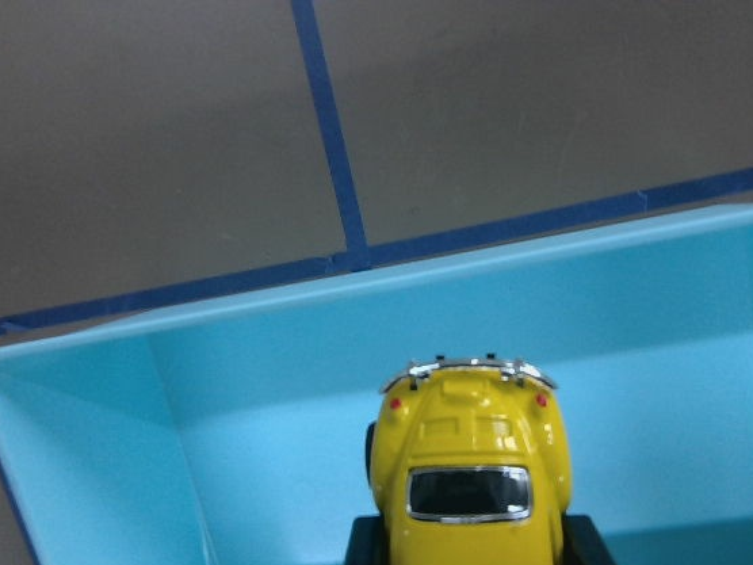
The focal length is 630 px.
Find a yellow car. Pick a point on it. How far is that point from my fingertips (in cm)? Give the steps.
Where the fingertips would meet: pixel (471, 552), depth ≈ 16.0 cm
Yellow car: pixel (469, 457), depth ≈ 13.8 cm
Ahead = object depth - fingertip depth = 13.8 - 16.0 = -2.2 cm
Right of the fingertips ≈ -0.2 cm
Down from the fingertips ≈ -2.9 cm
Total distance = √(ahead² + right² + down²) = √((-2.2)² + (-0.2)² + (-2.9)²) = 3.6 cm
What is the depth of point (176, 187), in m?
0.316
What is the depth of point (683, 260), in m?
0.291
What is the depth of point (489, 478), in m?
0.136
